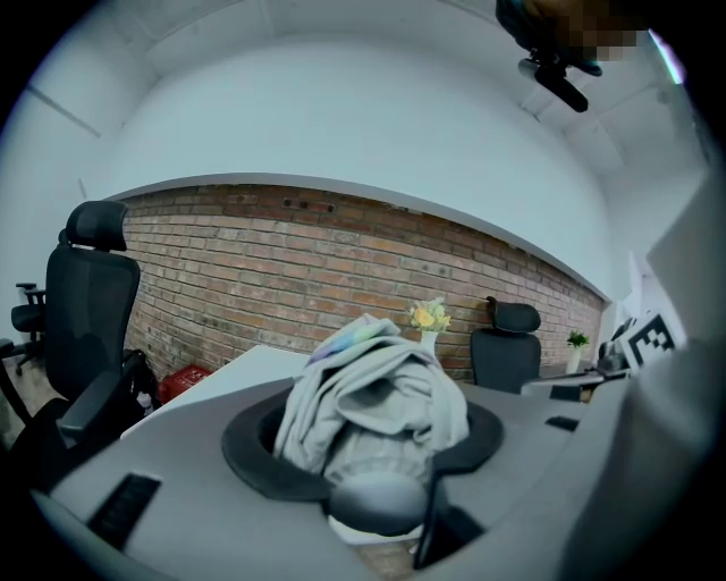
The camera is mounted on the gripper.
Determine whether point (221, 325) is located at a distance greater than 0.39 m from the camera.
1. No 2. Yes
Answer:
2. Yes
